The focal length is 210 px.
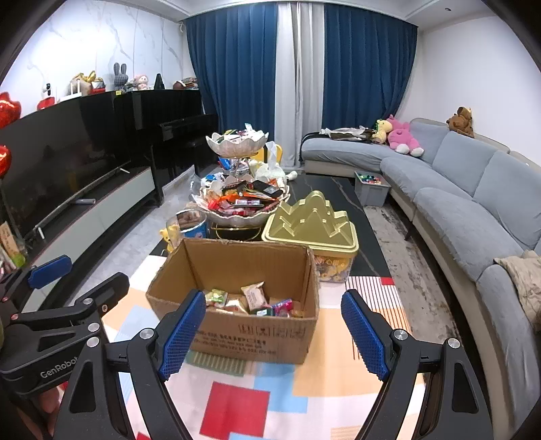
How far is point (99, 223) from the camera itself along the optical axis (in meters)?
1.009

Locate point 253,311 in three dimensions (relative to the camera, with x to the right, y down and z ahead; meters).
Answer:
(-0.037, 0.144, 0.366)

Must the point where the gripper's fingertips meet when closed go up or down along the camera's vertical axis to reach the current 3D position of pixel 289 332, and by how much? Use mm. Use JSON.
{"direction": "down", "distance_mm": 84}

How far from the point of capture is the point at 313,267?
0.976 ft

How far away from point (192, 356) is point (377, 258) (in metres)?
0.508

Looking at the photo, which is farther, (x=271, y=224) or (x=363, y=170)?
(x=363, y=170)

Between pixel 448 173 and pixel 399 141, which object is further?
pixel 399 141

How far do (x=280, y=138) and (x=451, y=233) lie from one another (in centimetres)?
217.1

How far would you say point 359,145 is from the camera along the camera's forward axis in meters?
1.755

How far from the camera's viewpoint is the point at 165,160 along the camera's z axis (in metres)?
1.748

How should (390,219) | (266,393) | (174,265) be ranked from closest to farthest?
1. (266,393)
2. (174,265)
3. (390,219)

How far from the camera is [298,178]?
3.317ft

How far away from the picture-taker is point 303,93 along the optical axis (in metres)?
2.098

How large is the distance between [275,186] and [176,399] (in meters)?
0.599

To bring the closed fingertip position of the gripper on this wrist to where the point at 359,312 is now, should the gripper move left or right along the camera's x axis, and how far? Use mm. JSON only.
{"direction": "right", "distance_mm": 44}

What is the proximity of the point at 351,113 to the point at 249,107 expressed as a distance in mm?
1267

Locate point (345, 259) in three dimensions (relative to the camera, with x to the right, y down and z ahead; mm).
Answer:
(151, 56, 419)

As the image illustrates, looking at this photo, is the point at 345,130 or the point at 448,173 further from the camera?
the point at 345,130

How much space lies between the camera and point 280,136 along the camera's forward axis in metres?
2.355

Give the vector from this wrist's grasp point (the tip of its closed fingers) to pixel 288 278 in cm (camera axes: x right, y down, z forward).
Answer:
(2.6, 4.7, 24.8)

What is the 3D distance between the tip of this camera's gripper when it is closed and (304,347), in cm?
18.0

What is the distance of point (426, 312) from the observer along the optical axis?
753 millimetres

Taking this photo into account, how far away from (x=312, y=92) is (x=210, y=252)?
99.29 inches

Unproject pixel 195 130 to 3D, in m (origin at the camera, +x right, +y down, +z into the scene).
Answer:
(-0.818, -1.065, 1.879)

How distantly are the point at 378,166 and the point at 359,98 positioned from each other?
1111 mm

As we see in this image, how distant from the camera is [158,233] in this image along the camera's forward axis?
134.8 cm

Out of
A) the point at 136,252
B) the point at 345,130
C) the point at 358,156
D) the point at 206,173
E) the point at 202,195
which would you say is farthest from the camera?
the point at 206,173
